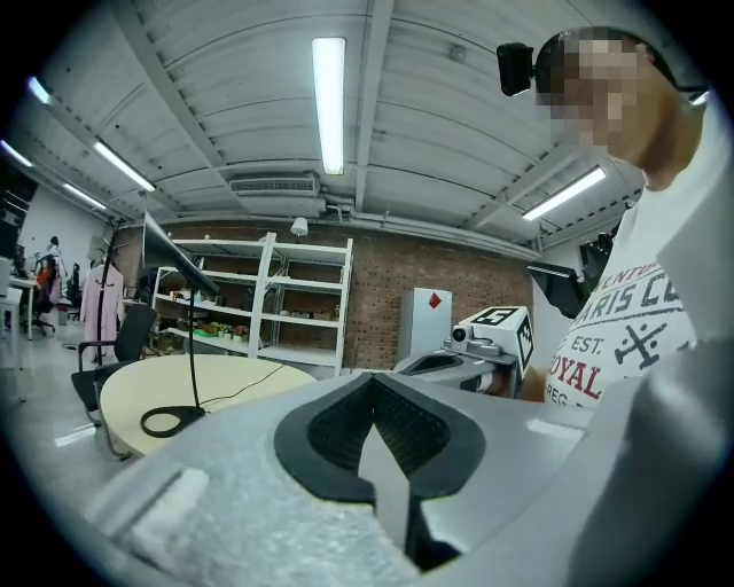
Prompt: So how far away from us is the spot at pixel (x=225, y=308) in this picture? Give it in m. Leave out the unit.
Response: 1.65

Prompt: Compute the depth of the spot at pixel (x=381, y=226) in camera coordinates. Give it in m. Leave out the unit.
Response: 2.37

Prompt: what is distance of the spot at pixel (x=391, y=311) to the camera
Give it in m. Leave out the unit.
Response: 2.43

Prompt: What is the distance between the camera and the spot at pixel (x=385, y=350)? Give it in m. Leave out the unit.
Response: 2.34

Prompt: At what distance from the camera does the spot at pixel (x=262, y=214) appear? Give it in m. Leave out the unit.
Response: 2.36

